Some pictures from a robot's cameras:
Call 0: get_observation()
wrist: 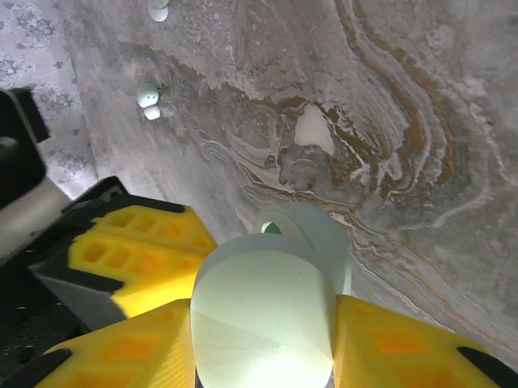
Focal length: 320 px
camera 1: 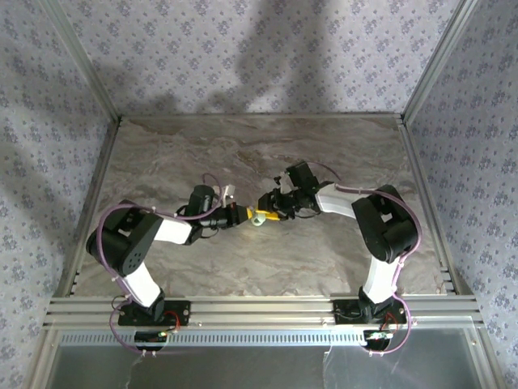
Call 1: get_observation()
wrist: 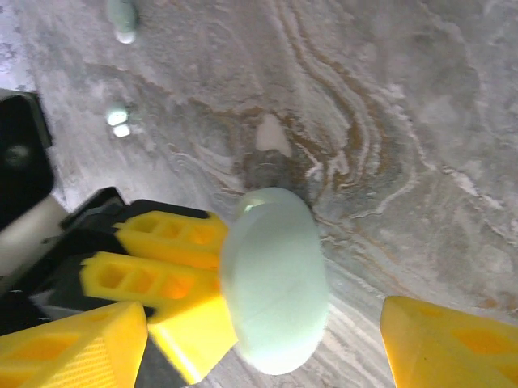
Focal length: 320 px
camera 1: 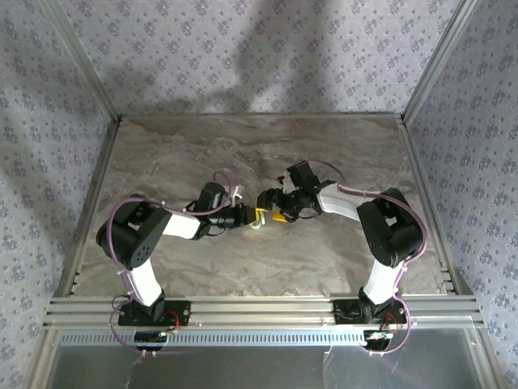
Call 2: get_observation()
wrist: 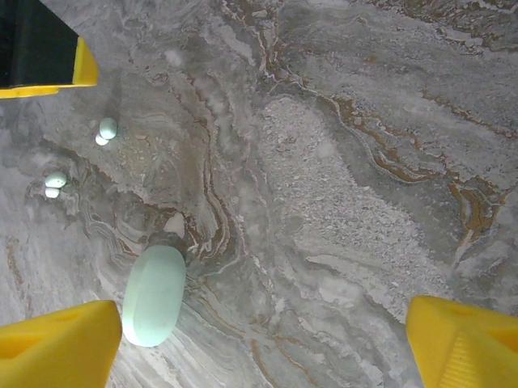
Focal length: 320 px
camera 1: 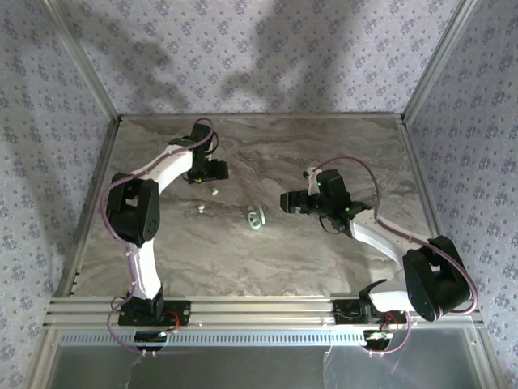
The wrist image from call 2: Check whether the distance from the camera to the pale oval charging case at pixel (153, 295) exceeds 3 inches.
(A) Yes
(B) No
(A) Yes
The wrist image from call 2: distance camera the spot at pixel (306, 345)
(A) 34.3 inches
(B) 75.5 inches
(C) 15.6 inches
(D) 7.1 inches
(D) 7.1 inches
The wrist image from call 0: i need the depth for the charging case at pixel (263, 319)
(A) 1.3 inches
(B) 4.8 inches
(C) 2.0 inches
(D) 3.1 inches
(D) 3.1 inches
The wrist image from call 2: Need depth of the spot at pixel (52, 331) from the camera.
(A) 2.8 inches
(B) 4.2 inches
(A) 2.8 inches
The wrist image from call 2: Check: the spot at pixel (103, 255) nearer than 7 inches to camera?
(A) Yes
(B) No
(B) No
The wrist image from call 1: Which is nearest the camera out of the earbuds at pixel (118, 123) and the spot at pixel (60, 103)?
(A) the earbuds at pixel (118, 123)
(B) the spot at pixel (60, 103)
(A) the earbuds at pixel (118, 123)
